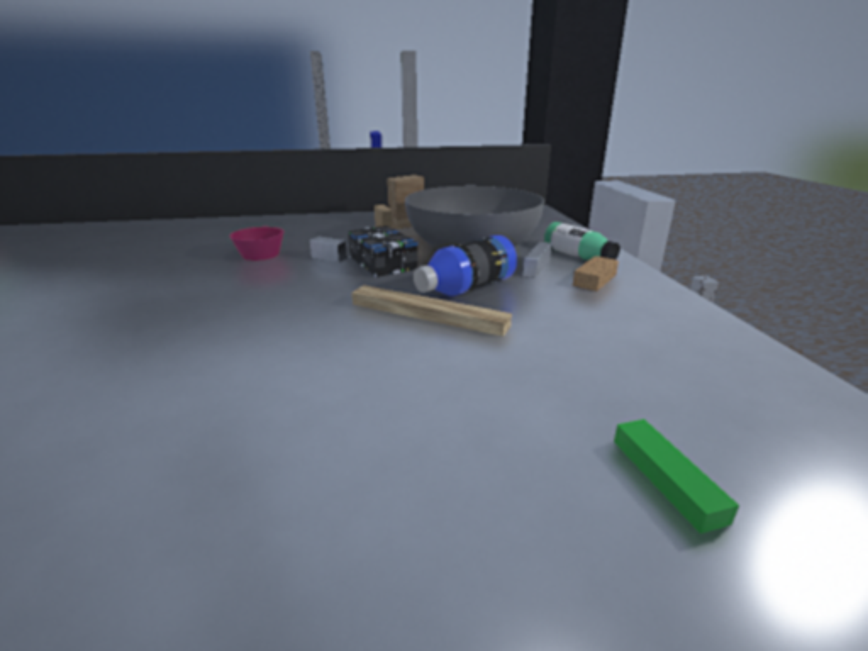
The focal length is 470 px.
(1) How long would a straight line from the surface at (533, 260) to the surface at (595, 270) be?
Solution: 8.3 cm
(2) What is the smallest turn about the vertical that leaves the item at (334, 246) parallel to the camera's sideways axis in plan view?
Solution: 26°
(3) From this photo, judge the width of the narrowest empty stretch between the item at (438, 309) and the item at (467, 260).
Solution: 1.0 cm
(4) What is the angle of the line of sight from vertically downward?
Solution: 64°
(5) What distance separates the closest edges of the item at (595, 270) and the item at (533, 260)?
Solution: 5.2 cm
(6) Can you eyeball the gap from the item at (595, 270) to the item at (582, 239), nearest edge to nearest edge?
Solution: 1.8 cm
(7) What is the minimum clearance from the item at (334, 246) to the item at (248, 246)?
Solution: 4.8 cm
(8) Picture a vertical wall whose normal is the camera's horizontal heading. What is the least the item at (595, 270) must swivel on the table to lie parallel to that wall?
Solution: 53°
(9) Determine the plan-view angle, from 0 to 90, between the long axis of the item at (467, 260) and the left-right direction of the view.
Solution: 39°
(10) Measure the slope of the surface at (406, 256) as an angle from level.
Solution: 90°
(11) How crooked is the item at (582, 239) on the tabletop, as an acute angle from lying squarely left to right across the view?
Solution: 55°
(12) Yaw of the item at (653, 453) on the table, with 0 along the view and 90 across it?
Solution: 16°
